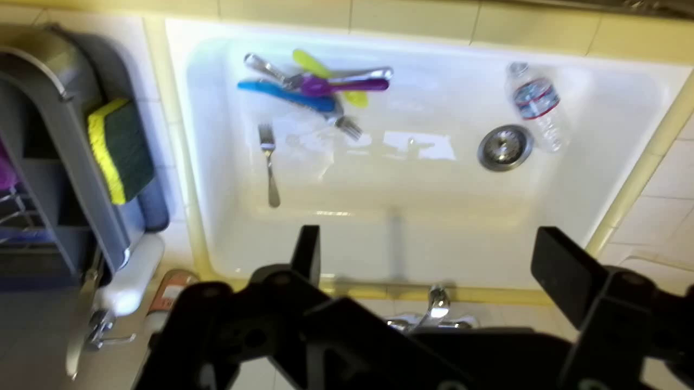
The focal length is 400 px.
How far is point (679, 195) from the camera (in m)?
0.765
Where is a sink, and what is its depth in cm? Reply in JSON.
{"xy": [450, 254], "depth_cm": 85.1}
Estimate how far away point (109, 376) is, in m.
0.629
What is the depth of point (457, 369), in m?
0.074
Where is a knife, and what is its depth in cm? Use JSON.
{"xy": [81, 320], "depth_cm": 51.1}
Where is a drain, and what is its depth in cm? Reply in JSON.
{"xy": [503, 148], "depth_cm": 81.1}
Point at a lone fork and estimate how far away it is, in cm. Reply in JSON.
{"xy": [269, 162], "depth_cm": 79.7}
